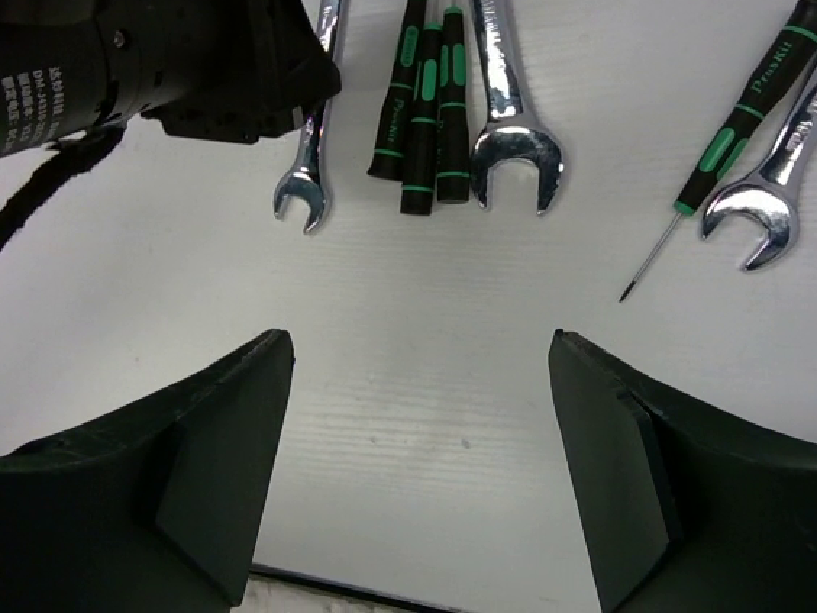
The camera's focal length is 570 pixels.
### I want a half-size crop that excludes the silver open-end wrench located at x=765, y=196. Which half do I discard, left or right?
right

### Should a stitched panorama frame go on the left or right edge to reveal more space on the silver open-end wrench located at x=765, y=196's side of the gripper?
right

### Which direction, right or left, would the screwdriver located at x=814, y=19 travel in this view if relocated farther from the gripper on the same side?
right

